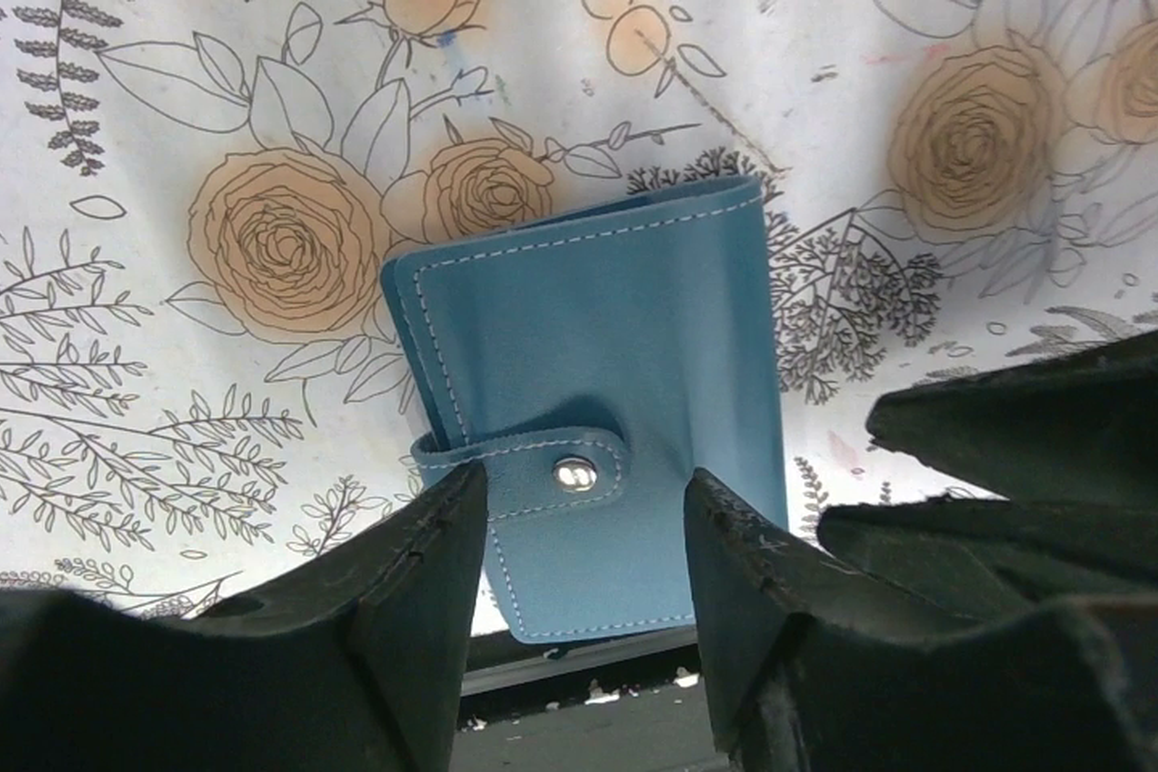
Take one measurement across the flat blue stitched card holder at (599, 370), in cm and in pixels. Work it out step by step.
Actual size ≈ 8.2 cm
Opposite edges: (411, 452), (778, 389)
Size in the image = √((778 − 411)² + (452 − 389)²) = 372 px
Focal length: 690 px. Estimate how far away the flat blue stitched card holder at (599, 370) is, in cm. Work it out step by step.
Depth = focal length × actual size ÷ size in the image = 690 × 8.2 ÷ 372 = 15.2 cm
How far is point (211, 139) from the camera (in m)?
0.13
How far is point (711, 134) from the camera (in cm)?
14.1
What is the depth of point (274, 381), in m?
0.15
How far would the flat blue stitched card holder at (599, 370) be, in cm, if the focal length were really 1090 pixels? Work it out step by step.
Depth = focal length × actual size ÷ size in the image = 1090 × 8.2 ÷ 372 = 24.0 cm
